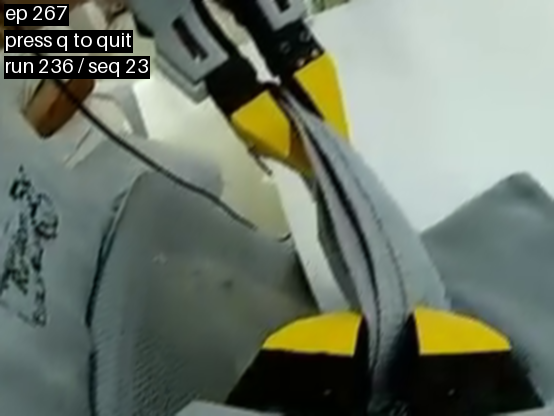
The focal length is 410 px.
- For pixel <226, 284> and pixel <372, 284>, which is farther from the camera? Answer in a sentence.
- Comparing pixel <226, 284> with pixel <372, 284>, the object at greater depth is pixel <226, 284>.
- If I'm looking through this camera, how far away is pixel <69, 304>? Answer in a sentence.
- The camera sees pixel <69, 304> at a depth of 207 millimetres.
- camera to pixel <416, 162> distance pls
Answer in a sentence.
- Pixel <416, 162> sits 415 millimetres from the camera.
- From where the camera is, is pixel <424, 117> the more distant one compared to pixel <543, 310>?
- Yes
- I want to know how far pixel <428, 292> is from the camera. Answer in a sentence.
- Pixel <428, 292> appears at a camera distance of 124 millimetres.
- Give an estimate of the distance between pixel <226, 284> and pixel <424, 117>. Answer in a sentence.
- The Euclidean distance from pixel <226, 284> to pixel <424, 117> measures 298 millimetres.
